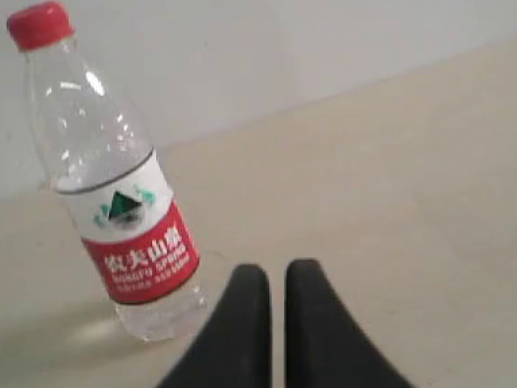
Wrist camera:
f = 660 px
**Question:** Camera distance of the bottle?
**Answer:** It's 38.8 cm away.

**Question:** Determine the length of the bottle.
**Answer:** Estimated 23.0 cm.

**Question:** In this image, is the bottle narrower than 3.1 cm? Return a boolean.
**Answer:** False

